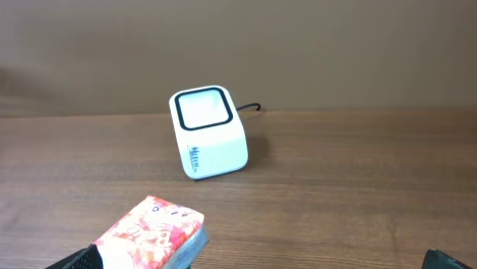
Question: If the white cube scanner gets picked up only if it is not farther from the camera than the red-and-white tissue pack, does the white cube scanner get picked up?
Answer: no

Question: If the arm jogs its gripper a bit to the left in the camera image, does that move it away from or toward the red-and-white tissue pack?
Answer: toward

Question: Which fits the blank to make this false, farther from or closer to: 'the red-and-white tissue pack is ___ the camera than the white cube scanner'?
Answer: farther from

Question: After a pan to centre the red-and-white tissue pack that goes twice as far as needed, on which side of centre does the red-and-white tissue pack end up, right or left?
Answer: right

